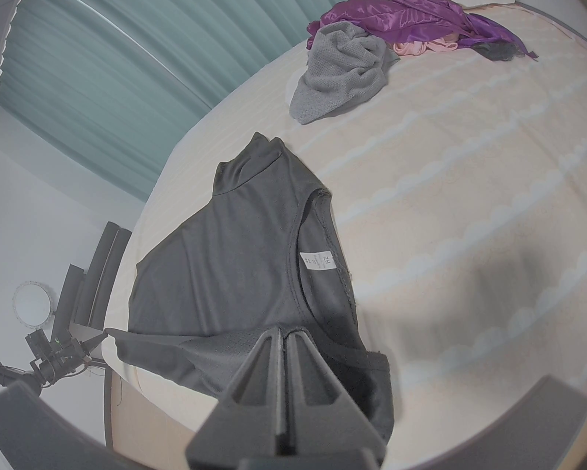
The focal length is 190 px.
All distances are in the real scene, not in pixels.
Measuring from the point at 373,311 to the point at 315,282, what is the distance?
5.9 cm

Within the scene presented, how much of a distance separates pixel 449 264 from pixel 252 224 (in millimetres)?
232

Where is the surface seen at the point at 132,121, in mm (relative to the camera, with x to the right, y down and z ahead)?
(-1444, -1036, 1215)

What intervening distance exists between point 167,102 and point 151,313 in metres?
1.679

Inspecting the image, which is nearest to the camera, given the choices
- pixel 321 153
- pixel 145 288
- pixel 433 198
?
pixel 433 198

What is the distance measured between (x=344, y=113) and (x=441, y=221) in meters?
0.229

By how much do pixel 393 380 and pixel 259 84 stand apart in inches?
37.67

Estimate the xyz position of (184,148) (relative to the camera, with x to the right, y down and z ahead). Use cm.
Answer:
(-60.9, -49.2, 92.3)

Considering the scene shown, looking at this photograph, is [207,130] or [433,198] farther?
[207,130]

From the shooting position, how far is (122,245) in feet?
5.615

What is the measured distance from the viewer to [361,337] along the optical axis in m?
0.143

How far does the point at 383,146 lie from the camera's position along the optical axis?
209mm

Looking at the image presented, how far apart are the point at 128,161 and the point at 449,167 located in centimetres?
250.7

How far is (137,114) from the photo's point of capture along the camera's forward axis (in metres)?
1.183

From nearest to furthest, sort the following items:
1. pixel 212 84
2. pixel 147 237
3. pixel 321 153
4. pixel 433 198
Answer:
pixel 433 198 → pixel 321 153 → pixel 147 237 → pixel 212 84

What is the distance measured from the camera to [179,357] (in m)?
0.210

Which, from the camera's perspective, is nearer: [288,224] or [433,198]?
[433,198]

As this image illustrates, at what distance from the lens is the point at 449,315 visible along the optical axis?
0.114 meters

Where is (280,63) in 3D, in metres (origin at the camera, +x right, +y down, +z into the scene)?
(-0.049, -0.802, 0.706)

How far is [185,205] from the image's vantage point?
0.473 m

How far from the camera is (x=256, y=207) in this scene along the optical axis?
28.0 centimetres

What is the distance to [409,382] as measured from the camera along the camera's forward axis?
0.108 meters

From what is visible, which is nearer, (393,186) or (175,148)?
(393,186)
